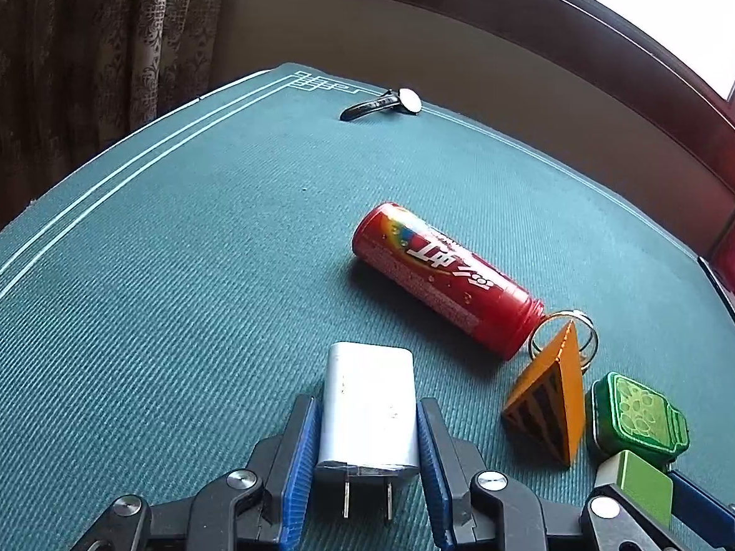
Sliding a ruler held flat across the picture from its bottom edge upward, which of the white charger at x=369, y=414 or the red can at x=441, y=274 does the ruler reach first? The white charger.
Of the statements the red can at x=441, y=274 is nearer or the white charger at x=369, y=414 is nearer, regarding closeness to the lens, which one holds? The white charger is nearer.
